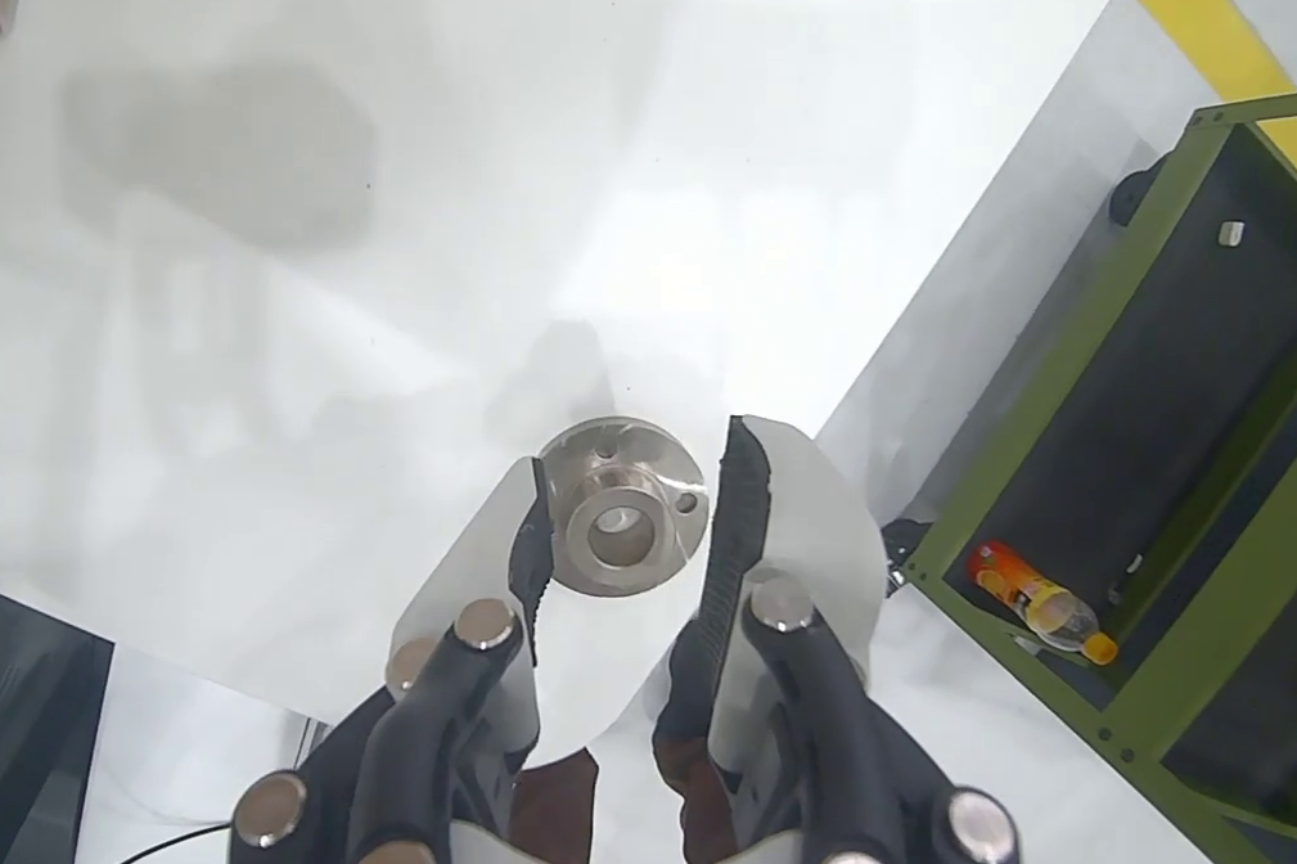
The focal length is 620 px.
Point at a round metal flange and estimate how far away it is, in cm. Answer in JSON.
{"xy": [626, 489], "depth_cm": 16.4}
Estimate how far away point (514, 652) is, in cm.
8.3
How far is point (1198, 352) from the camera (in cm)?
74.7
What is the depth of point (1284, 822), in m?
0.58
